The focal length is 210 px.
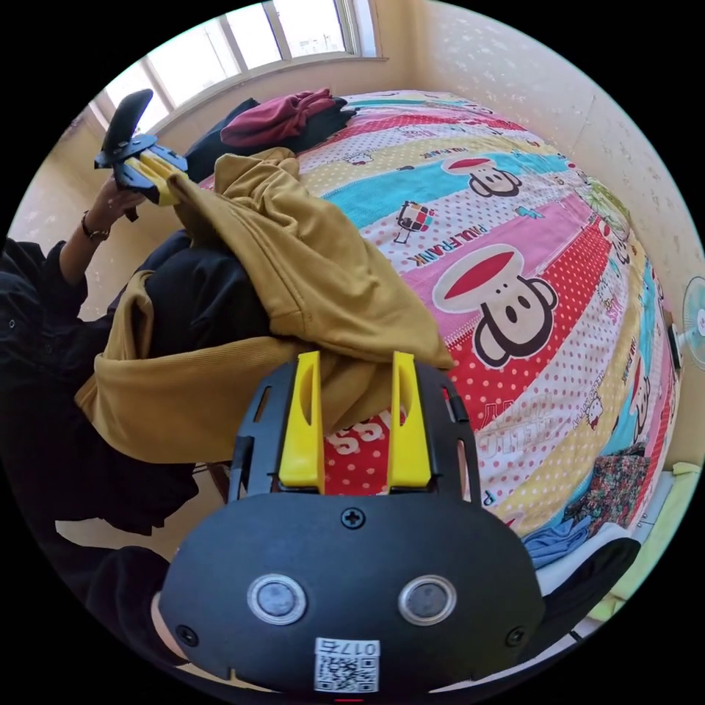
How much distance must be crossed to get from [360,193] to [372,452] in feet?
1.360

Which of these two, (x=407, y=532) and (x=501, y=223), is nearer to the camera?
(x=407, y=532)

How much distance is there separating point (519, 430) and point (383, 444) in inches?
7.15

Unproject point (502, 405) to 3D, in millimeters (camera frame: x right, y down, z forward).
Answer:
(187, 56, 215)

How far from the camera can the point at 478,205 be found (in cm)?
29.0

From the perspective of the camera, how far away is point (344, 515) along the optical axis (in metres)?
0.045

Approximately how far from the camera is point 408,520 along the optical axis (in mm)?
43

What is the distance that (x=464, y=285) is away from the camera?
25.3cm

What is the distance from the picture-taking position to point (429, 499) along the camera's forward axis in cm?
4.8

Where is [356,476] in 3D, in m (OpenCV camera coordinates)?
(0.004, 0.129, 0.208)

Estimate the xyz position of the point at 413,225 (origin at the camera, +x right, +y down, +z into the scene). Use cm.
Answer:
(9.8, -21.8, 28.4)

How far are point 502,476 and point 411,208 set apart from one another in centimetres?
42.9

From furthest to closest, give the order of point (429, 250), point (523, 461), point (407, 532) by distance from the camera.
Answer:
point (429, 250)
point (523, 461)
point (407, 532)

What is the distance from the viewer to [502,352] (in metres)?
0.228

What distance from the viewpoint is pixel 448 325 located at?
24.2 cm

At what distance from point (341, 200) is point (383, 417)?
35.7 centimetres

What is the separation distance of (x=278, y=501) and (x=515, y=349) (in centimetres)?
30.5

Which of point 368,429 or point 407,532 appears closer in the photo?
point 407,532

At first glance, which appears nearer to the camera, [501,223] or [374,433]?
[374,433]

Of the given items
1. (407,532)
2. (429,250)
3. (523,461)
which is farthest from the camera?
(429,250)

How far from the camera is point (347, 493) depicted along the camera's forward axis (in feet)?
0.674

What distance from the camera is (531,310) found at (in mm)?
235

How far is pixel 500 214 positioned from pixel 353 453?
48.9 cm
